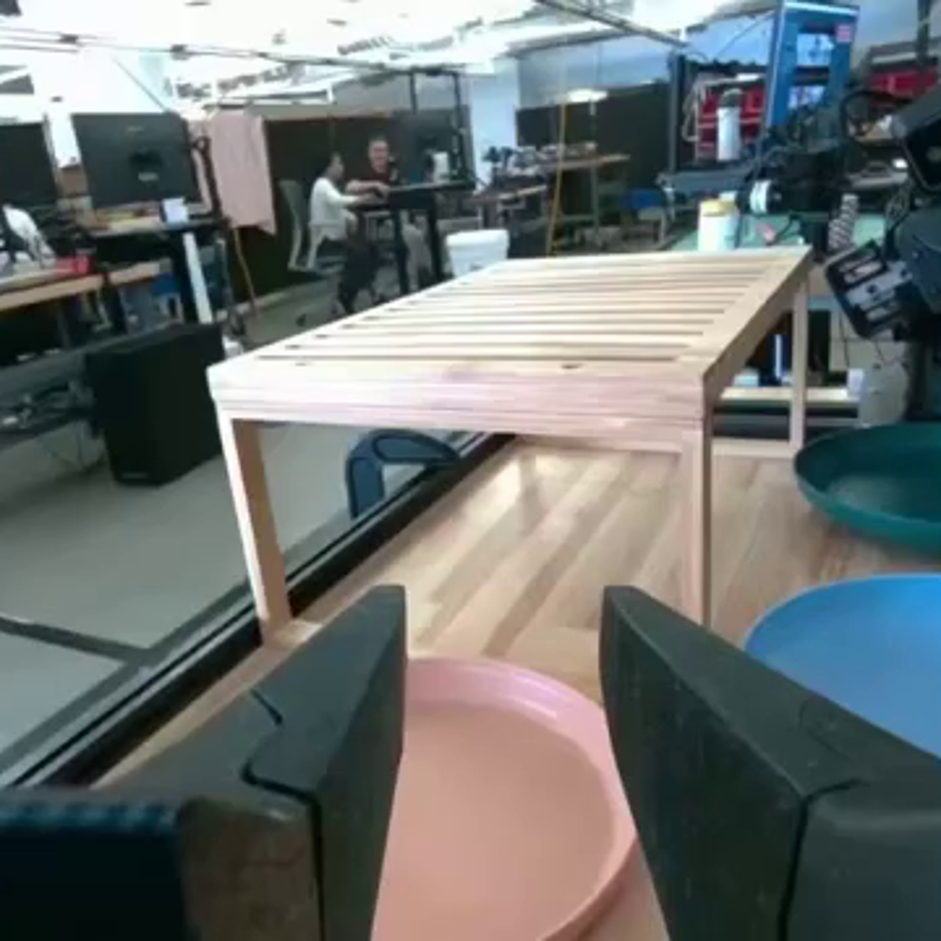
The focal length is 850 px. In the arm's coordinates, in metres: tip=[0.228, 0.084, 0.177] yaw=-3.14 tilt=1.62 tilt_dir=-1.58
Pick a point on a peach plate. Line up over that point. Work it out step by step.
Peach plate: pixel (495, 801)
Going straight down, the gripper lands: below the picture
Error right in the picture ≈ -0.009 m
Error up in the picture ≈ 0.203 m
Picture right, in the arm's axes = (cos(yaw), sin(yaw)) = (cos(-3.14), sin(-3.14)) = (-1.000, -0.002)
Picture up, in the arm's axes = (-sin(yaw), cos(yaw)) = (0.002, -1.000)
Move = error right · picture right + error up · picture up = -0.009 · (-1.000, -0.002) + 0.203 · (0.002, -1.000) = (0.009, -0.203) m
New position = tip + move = (0.228, 0.084) + (0.009, -0.203) = (0.237, -0.119) m
Length of the move = √(0.009² + (-0.203)²) = 0.203 m
Lined up before the move (within 0.02 m)? 0.203 ≥ 0.02, so no
